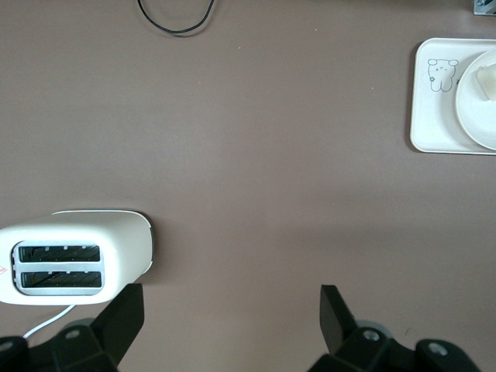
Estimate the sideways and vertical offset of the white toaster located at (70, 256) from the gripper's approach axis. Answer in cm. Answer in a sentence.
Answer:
To center the white toaster located at (70, 256) on the tool axis, the gripper moves 29.3 cm to the left and 7.9 cm down.
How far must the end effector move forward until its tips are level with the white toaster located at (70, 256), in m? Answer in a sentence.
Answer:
The axial distance from the jaws to the white toaster located at (70, 256) is 0.330 m.
